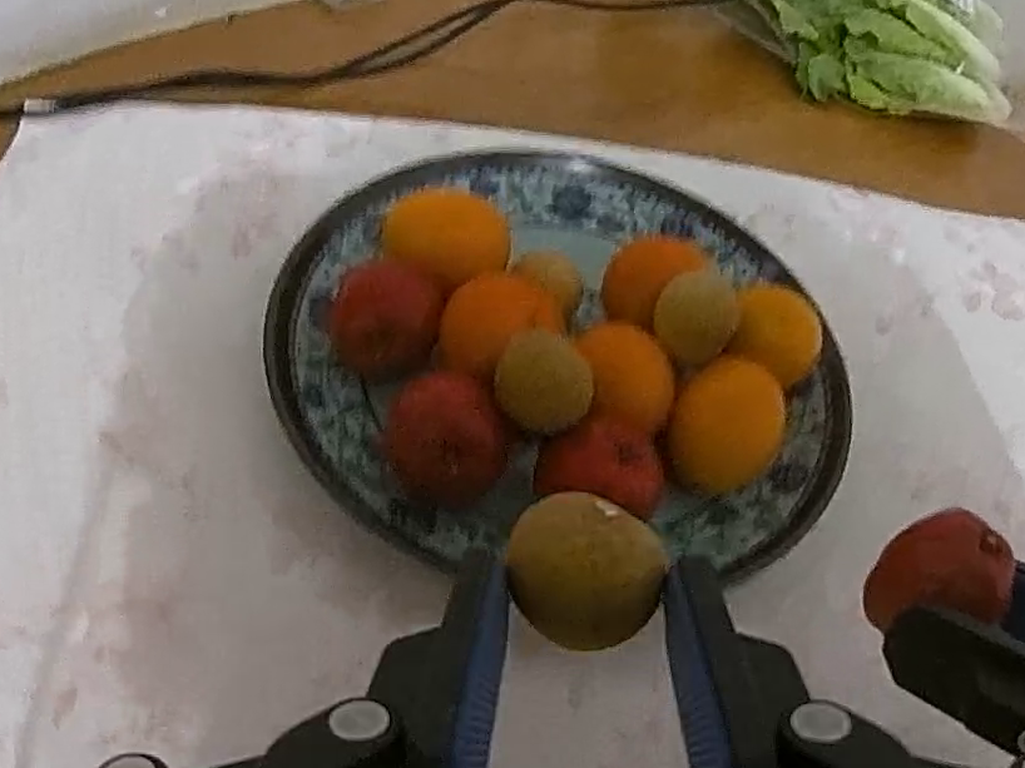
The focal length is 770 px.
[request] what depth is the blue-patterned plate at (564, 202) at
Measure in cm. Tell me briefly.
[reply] The depth of the blue-patterned plate at (564, 202) is 27.7 centimetres.
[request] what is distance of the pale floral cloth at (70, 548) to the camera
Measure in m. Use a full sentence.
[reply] The pale floral cloth at (70, 548) is at a depth of 0.162 metres.
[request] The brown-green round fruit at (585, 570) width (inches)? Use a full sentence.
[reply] For the brown-green round fruit at (585, 570), the width is 1.0 inches.
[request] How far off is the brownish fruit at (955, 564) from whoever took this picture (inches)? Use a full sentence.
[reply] The brownish fruit at (955, 564) is at a depth of 5.3 inches.
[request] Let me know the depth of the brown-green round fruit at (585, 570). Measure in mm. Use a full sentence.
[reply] The camera sees the brown-green round fruit at (585, 570) at a depth of 117 millimetres.
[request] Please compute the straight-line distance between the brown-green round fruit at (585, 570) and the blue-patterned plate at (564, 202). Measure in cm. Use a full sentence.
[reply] The real-world distance between the brown-green round fruit at (585, 570) and the blue-patterned plate at (564, 202) is approximately 18.6 centimetres.
